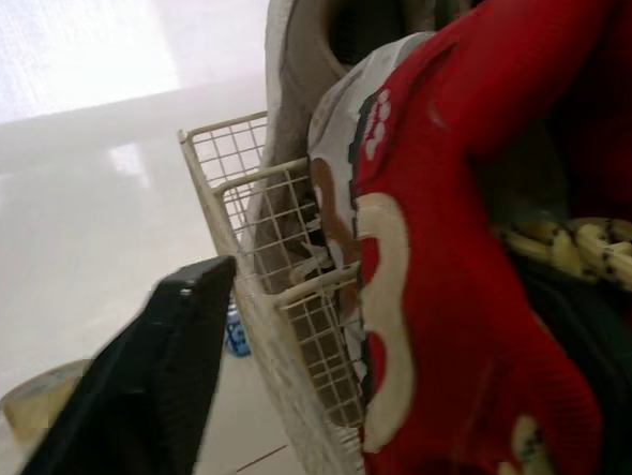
Operator: How far does the spot at pixel (385, 122) lie from the point of view of this shot? Measure in centimetres. Digits only.
Robot: 9.4
Operator: Distance of the spot at pixel (603, 52) from the lens? Measure in centimetres. Digits only.
Robot: 7.4
Operator: distance camera the spot at pixel (493, 83)
Measure in centimetres. Digits only.
Robot: 7.0
